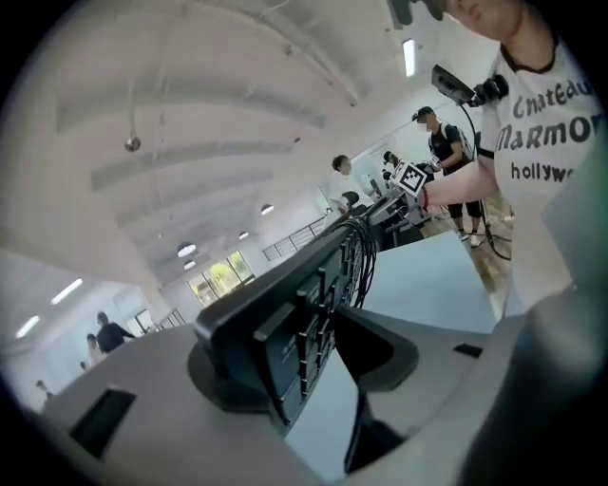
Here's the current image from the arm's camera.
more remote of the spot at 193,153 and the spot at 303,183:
the spot at 303,183
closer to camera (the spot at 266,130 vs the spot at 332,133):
the spot at 266,130
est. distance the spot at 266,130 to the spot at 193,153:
1.8 metres
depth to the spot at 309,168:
4.9 metres
